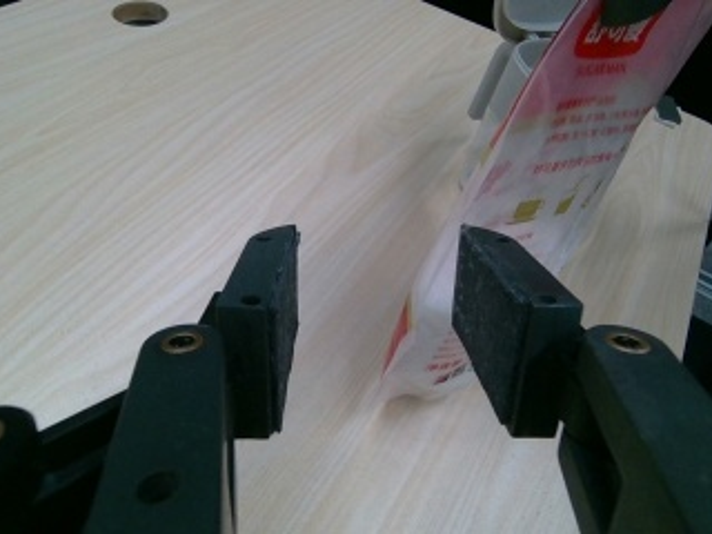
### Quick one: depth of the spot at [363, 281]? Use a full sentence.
The estimated depth of the spot at [363, 281] from the camera is 29.4 cm.

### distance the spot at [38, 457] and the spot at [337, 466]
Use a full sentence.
The straight-line distance between the spot at [38, 457] and the spot at [337, 466] is 18.1 cm.

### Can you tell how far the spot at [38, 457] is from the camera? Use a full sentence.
The photo places the spot at [38, 457] at a depth of 6.1 cm.

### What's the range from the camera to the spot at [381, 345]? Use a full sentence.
The distance from the camera to the spot at [381, 345] is 26.8 cm.

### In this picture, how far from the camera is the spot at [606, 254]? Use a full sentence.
The distance between the lens and the spot at [606, 254] is 34.1 cm.

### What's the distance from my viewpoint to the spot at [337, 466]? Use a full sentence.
The spot at [337, 466] has a depth from the camera of 22.5 cm.

